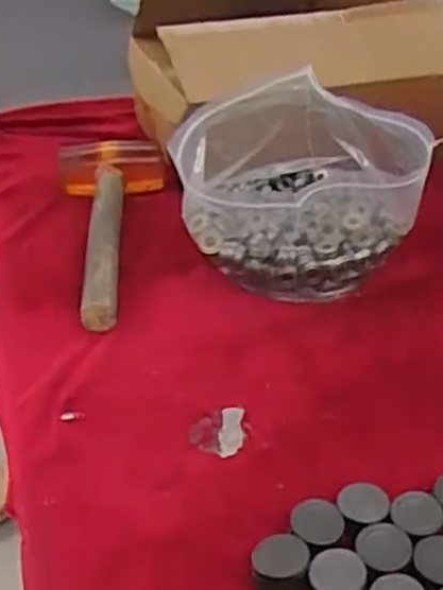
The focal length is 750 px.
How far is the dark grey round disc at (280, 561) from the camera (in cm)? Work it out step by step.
Edges: (250, 559), (310, 559)
Actual size ≈ 3.5 cm
Size in the image = 310 − 250 = 60 px
Distance from the camera = focal length × actual size ÷ size in the image = 750 × 3.5 ÷ 60 = 43.8 cm
